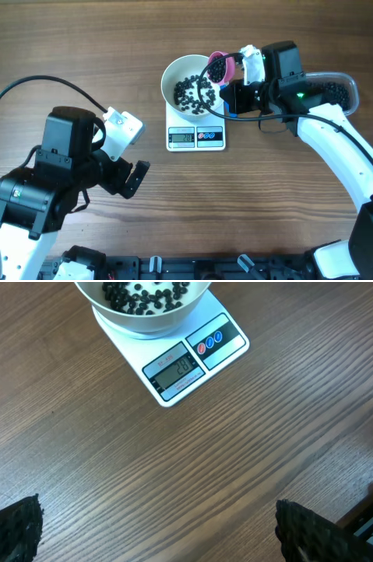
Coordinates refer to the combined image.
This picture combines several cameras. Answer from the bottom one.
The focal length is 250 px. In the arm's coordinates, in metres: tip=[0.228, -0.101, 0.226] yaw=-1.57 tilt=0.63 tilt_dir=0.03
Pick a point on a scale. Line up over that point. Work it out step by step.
Scale: pixel (182, 368)
Going straight down, the gripper lands at: (167, 480)
Error right in the picture ≈ 0.018 m
Error up in the picture ≈ 0.146 m
Picture right, in the arm's axes = (cos(yaw), sin(yaw)) = (cos(-1.57), sin(-1.57)) = (0.001, -1.000)
Picture up, in the arm's axes = (-sin(yaw), cos(yaw)) = (1.000, 0.001)
Move = error right * picture right + error up * picture up = 0.018 * (0.001, -1.000) + 0.146 * (1.000, 0.001) = (0.146, -0.018) m
Target = tip + move = (0.228, -0.101) + (0.146, -0.018) = (0.374, -0.119) m
Length of the move = sqrt(0.146^2 + (-0.018)^2) = 0.147 m
Lined up before the move (within 0.02 m)? 0.147 >= 0.02, so no
